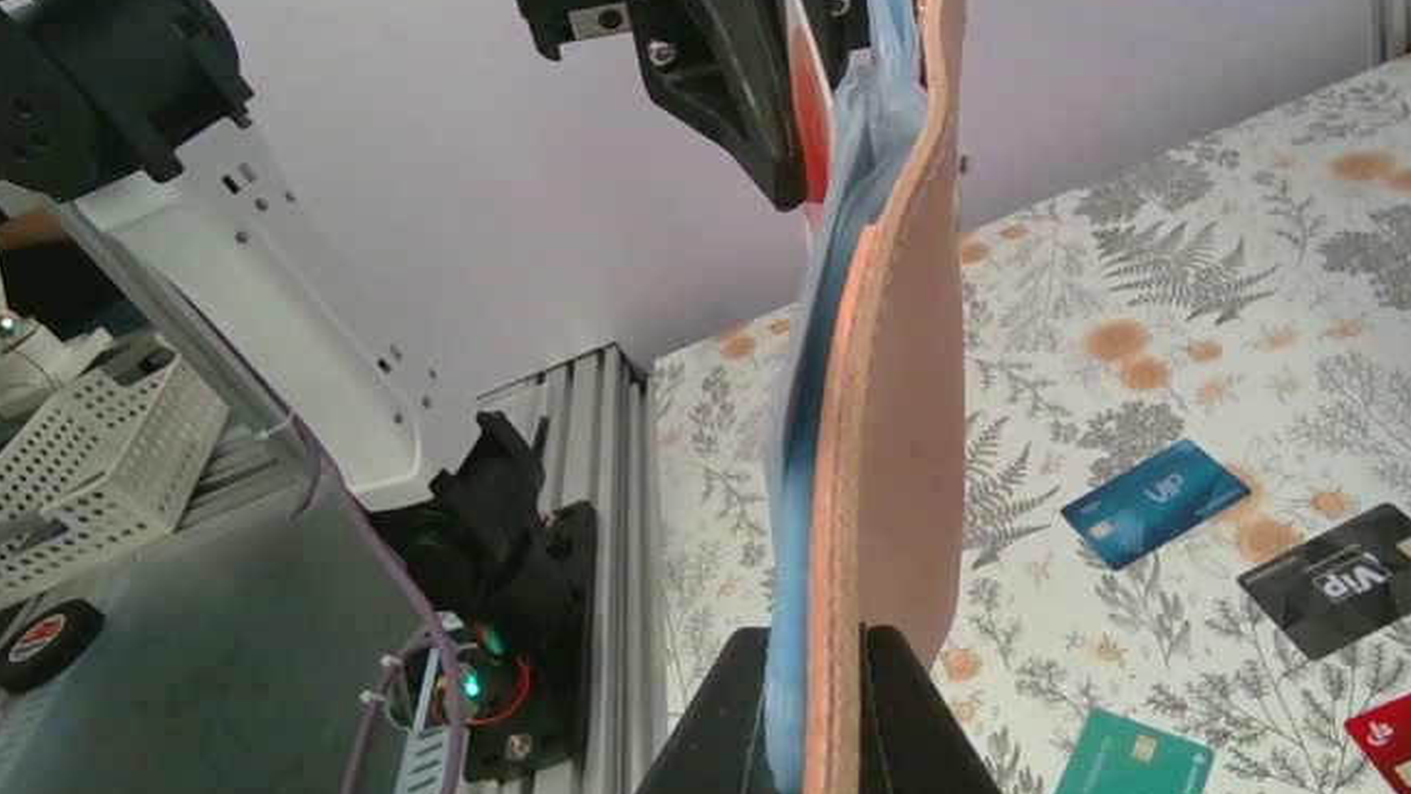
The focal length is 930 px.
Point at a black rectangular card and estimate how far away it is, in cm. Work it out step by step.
Location: (1338, 586)
Opposite edges: (1334, 528), (1382, 625)
Apparent span = sqrt((1382 - 1334)^2 + (625 - 528)^2) = 108 px
Real span: about 5.1 cm
Distance = focal length * real span / apparent span = 930 * 5.1 / 108 = 43.9 cm
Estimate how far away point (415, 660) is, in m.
0.596
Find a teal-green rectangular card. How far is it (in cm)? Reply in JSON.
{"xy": [1134, 779], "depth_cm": 38.9}
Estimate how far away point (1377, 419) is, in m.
0.489
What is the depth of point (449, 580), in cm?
49.8
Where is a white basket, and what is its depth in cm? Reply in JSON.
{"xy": [81, 493], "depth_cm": 80.7}
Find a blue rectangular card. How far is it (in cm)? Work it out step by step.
Location: (1180, 487)
Opposite edges: (1088, 541), (1219, 465)
Apparent span = sqrt((1219 - 1088)^2 + (541 - 465)^2) = 151 px
Real span: about 8.3 cm
Distance = focal length * real span / apparent span = 930 * 8.3 / 151 = 51.1 cm
